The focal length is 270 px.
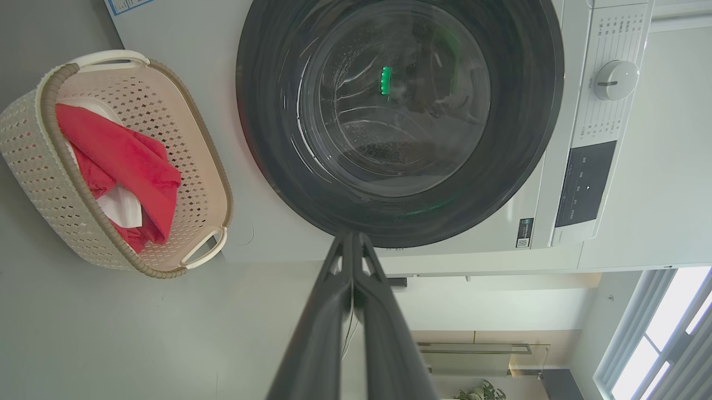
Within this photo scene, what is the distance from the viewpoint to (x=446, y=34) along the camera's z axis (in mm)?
385

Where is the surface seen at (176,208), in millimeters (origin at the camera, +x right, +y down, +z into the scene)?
(-309, 22, 466)

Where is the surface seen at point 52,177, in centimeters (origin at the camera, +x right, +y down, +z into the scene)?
(-30.0, -1.9, 25.5)

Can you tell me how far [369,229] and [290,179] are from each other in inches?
6.34

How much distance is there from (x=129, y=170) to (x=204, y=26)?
0.759ft

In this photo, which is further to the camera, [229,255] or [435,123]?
[229,255]

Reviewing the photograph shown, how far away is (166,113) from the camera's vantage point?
42.0cm

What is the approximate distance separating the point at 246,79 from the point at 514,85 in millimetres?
373

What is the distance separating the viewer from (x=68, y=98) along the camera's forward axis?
33.0 cm

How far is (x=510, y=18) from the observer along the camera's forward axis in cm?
33.1

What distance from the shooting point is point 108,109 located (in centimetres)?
39.5

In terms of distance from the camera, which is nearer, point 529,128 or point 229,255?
point 529,128

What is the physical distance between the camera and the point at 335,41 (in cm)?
39.5

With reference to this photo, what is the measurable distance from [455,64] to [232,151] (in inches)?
15.35

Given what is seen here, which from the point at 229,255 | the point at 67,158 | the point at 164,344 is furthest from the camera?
the point at 229,255

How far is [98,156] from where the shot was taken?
12.49 inches

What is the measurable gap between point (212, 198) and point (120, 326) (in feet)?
0.769

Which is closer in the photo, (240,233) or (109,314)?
(109,314)

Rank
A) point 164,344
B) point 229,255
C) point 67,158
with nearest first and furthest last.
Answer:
1. point 67,158
2. point 164,344
3. point 229,255

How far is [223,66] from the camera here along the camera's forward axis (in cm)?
41.2

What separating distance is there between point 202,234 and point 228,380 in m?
0.414

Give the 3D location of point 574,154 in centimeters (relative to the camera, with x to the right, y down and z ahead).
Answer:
(31.9, -6.1, 38.9)

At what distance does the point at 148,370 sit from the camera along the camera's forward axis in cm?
43.8
